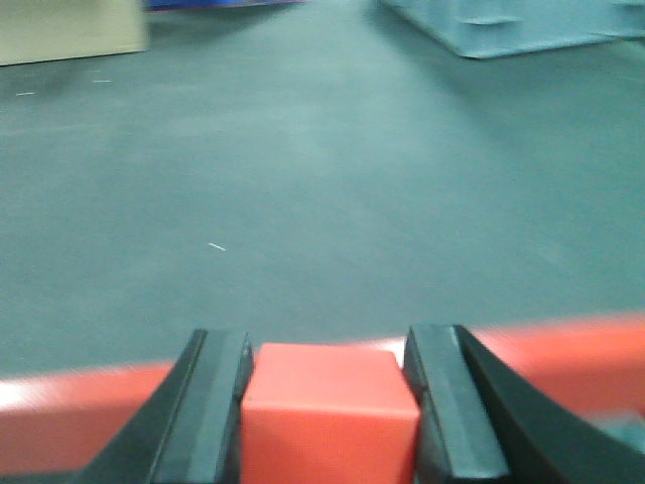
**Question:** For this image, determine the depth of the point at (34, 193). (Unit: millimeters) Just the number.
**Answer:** 680

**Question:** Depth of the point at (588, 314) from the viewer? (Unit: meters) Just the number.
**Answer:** 0.465

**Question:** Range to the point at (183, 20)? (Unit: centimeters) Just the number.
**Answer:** 129.7

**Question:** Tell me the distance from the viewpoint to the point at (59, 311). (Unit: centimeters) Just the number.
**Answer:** 50.0

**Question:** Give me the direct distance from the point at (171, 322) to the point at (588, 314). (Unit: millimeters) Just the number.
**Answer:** 390

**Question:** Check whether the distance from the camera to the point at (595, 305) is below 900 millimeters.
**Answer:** yes

